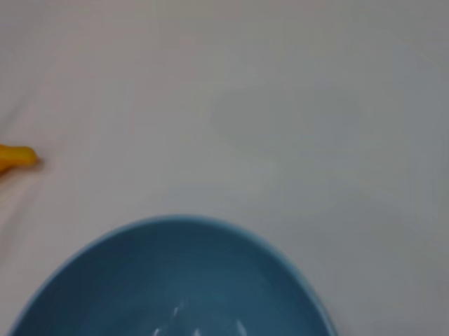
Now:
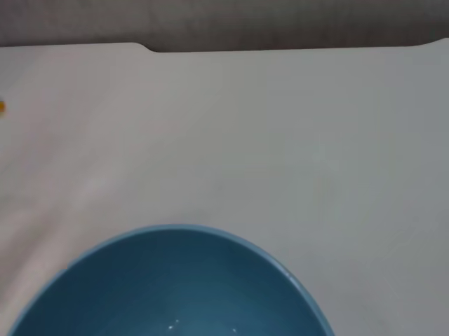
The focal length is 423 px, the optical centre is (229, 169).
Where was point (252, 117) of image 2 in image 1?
[264, 17]
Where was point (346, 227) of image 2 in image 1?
[371, 137]
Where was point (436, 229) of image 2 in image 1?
out of view
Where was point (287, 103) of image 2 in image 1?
out of view
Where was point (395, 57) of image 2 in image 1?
out of view
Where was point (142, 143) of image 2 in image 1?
[139, 50]
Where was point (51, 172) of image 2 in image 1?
[42, 85]
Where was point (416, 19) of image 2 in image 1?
out of view
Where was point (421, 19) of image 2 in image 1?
out of view
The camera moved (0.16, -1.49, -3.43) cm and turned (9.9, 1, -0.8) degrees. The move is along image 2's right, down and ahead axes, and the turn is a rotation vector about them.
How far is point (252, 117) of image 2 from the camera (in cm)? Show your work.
Same point in image 1: (264, 17)
Lens distortion: small
With the camera's turn undone = (264, 17) rotated by (-9.9, -1, 0.8) degrees = (257, 96)
Disparity in y = 96 - 117 = -21 px
Pixels from centre = 96 - 169 = -73 px
Depth = (focal length * move down - pixels from centre * move ahead) / disparity = (423 * (-1.49) - (-73) * (-3.43)) / (-21) = (-630.27 - 250.39) / (-21) = -880.66 / (-21) = 41.9 cm
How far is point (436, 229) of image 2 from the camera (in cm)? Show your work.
Same point in image 1: out of view, so can't triangulate
Depth: about 30.8 cm
